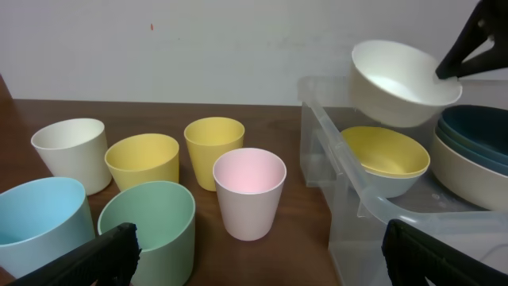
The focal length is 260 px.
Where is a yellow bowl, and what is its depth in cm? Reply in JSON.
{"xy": [394, 157], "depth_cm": 37.5}
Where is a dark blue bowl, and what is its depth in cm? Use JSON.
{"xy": [473, 124], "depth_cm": 36.1}
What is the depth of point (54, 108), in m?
0.556
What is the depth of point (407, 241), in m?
0.073
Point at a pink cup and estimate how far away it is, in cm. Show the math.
Pixel: (249, 168)
Opposite edges: (245, 148), (262, 236)
Span in the image = √((262 - 245)² + (236 - 148)²) = 90 px
True span ≈ 9.9 cm
Distance = focal length × true span / span in the image = 260 × 9.9 / 90 = 28.6 cm
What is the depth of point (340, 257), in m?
0.246
